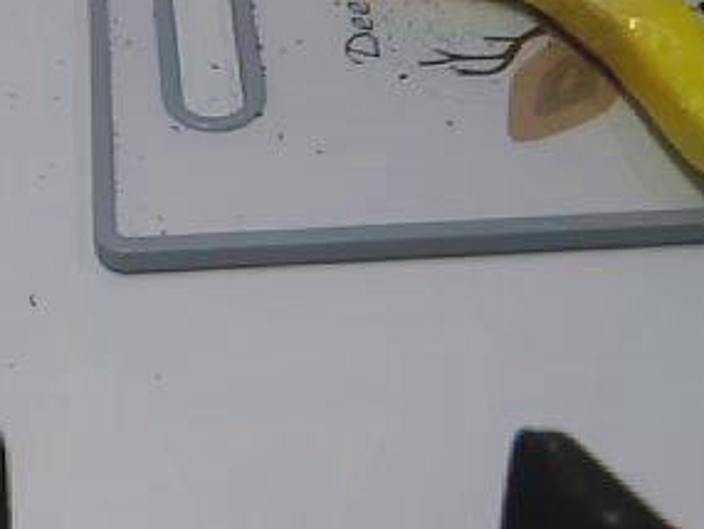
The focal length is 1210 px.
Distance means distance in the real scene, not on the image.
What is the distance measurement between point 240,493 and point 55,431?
0.061 meters

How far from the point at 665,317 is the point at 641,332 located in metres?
0.011

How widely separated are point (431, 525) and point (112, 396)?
0.349 ft

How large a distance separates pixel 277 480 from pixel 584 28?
0.223 m

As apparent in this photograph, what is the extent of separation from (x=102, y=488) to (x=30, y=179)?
0.415 feet

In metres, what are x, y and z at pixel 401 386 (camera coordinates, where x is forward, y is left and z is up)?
(0.399, -0.016, -0.039)

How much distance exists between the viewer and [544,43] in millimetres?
498

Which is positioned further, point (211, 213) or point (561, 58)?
point (561, 58)

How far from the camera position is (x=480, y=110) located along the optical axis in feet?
1.546

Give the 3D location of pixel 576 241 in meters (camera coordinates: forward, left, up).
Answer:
(0.442, -0.079, 0.009)

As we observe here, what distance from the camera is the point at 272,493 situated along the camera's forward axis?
1.221 ft

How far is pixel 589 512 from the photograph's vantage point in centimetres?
10.3

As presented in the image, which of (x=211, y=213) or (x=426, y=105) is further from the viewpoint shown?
(x=426, y=105)

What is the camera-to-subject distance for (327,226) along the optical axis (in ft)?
1.411

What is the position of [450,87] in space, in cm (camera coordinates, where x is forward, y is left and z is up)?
(47.7, -3.8, 6.9)

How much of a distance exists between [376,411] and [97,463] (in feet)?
0.295

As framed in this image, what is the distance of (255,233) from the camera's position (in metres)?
0.425

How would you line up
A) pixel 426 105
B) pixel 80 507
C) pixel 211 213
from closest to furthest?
1. pixel 80 507
2. pixel 211 213
3. pixel 426 105

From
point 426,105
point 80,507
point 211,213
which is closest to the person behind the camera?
point 80,507

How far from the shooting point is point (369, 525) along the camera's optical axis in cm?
36.9

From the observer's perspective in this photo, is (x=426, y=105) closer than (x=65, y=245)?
No

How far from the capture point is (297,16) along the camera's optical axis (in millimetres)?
494

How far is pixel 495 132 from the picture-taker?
46.6cm
